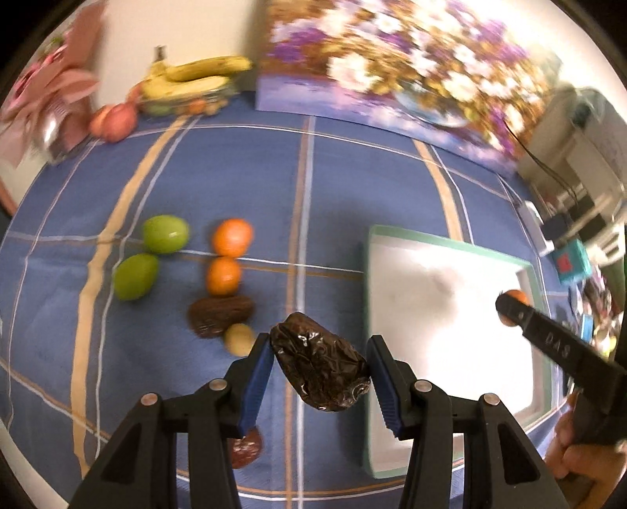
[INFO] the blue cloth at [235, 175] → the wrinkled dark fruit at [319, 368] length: 24.7 cm
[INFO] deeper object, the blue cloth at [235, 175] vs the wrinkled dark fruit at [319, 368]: the blue cloth
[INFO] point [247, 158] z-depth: 27.4 cm
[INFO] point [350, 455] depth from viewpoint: 16.2 cm
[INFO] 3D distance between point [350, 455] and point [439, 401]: 15.2 cm
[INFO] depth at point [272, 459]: 15.1 cm
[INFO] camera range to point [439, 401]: 6.2 cm
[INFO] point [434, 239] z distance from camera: 24.1 cm
